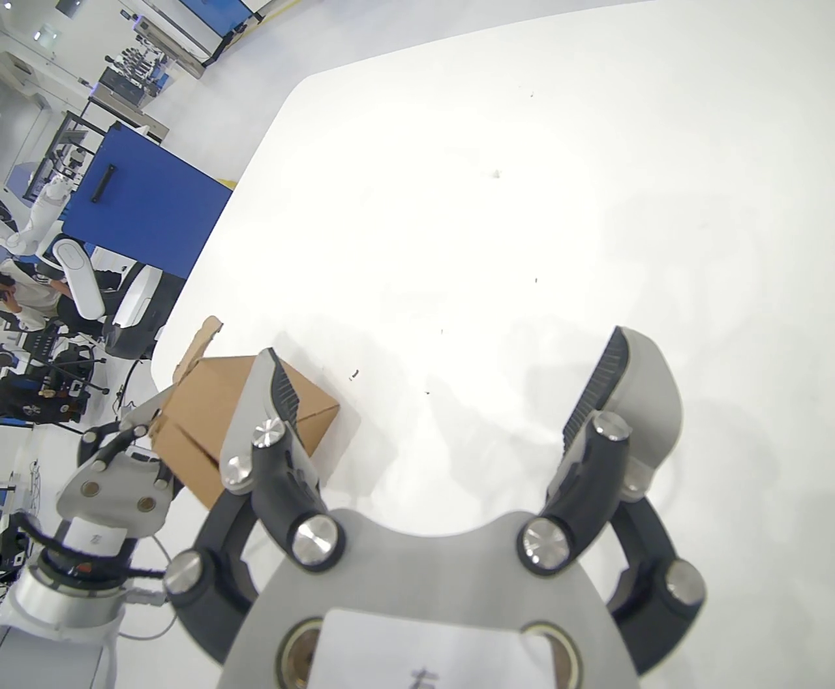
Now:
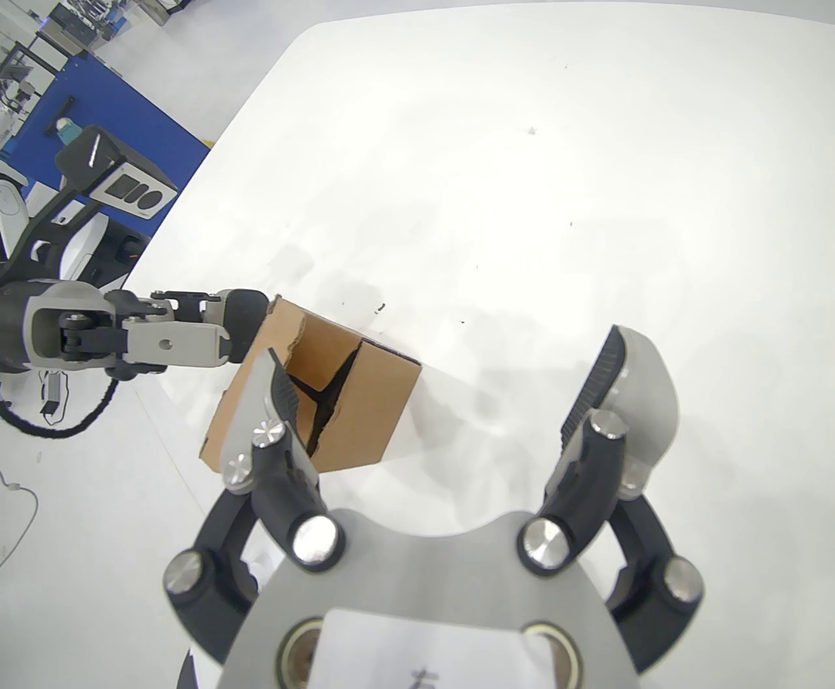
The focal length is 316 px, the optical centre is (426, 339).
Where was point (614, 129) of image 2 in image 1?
[581, 166]
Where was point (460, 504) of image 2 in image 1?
hidden
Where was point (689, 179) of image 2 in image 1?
[667, 222]
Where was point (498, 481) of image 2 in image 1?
hidden
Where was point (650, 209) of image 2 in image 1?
[620, 262]
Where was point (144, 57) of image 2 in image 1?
[186, 109]
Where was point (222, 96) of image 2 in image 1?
[254, 139]
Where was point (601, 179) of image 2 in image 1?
[566, 228]
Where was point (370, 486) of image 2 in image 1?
hidden
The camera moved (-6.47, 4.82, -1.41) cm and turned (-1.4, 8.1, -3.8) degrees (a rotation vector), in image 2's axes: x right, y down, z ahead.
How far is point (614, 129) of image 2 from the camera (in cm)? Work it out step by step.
In image 1: (581, 166)
Lens distortion: too large to triangulate
Estimated depth ≈ 24.8 cm
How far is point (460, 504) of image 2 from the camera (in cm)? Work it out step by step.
In image 1: hidden, so can't triangulate
Estimated depth ≈ 20.4 cm
